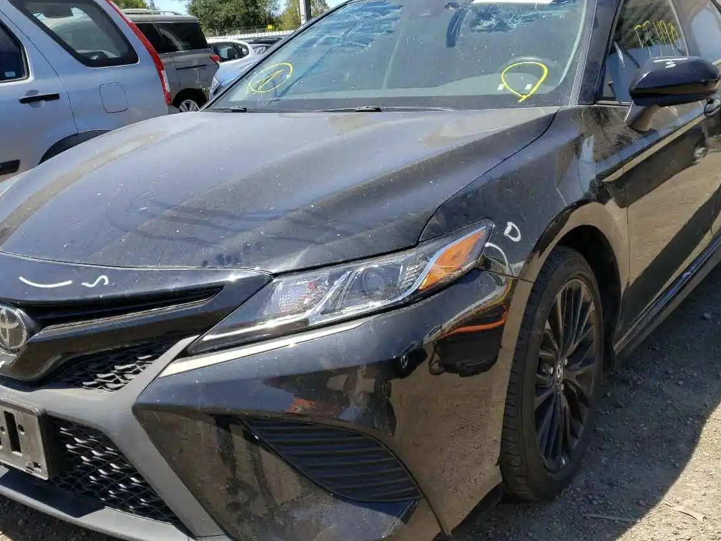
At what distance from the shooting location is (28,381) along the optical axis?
1833 millimetres

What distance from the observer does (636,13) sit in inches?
114

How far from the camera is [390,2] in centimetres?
330

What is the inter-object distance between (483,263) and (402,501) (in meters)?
0.57

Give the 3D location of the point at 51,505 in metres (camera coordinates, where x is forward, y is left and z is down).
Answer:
(1.89, 0.73, 0.56)

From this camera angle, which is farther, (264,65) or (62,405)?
(264,65)

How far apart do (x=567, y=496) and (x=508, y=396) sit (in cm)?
59

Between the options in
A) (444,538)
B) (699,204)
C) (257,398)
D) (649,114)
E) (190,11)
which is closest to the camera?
(257,398)

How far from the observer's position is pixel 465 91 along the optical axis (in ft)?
8.53

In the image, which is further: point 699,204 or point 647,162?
point 699,204

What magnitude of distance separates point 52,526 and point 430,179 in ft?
4.93

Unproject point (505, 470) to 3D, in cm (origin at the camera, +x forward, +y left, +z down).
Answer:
(202, -38, 53)

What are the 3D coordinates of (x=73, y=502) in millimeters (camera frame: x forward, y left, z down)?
(1876, 674, 547)

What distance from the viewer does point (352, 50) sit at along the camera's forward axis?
3.11 m

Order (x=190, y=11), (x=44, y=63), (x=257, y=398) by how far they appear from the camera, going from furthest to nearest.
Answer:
(x=190, y=11) > (x=44, y=63) > (x=257, y=398)

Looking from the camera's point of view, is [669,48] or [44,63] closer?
[669,48]

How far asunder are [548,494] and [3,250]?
1.61 meters

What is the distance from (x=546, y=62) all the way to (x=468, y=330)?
1.25 meters

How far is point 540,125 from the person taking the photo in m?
2.24

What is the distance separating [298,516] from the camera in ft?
5.44

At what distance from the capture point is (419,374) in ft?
5.43

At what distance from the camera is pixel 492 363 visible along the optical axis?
71.6 inches

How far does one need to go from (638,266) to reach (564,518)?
901mm
